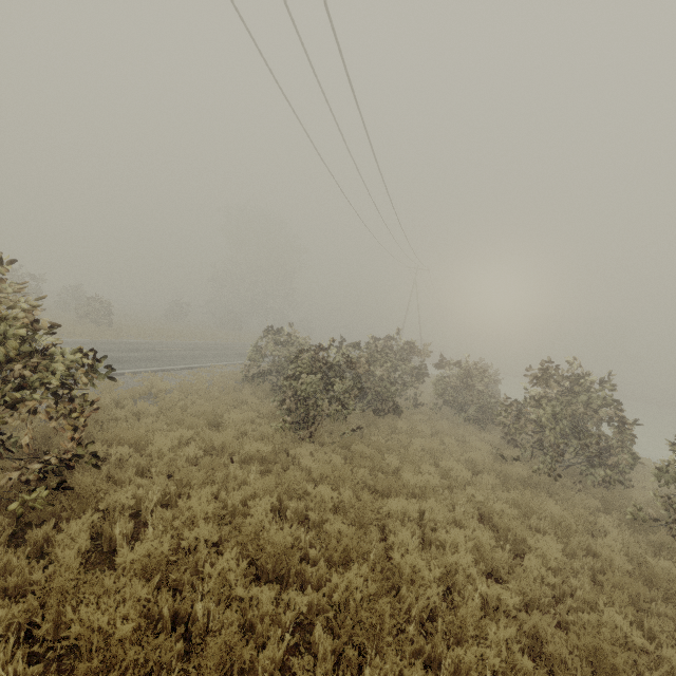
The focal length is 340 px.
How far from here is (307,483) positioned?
7.09 meters

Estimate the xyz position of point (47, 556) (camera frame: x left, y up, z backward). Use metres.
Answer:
(3.79, -2.84, -4.40)

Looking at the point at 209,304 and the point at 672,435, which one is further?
the point at 209,304

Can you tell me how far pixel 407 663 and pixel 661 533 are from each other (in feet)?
22.7

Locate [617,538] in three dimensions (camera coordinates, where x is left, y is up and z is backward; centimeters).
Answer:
(-598, -428, -723)

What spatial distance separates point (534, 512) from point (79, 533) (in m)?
8.75

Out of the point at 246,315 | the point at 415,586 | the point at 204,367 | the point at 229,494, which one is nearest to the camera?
the point at 415,586

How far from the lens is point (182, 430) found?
810cm

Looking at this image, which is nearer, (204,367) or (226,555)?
(226,555)

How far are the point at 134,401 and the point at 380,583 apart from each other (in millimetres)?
9554

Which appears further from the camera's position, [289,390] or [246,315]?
[246,315]

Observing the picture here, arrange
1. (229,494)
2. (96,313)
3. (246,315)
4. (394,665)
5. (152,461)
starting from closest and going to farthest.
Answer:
1. (394,665)
2. (229,494)
3. (152,461)
4. (96,313)
5. (246,315)

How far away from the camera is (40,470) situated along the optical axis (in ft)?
19.0

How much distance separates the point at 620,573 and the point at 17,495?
9.88 m

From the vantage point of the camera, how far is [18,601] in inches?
152

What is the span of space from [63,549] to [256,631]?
2693 millimetres

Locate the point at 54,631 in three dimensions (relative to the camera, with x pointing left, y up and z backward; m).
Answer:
(2.93, -3.03, -3.50)

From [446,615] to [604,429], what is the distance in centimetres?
2610

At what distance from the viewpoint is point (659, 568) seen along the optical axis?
5.57m

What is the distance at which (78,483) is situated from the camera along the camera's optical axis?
5.27 m

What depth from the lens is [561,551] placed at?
631 cm

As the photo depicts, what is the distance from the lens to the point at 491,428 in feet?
48.9
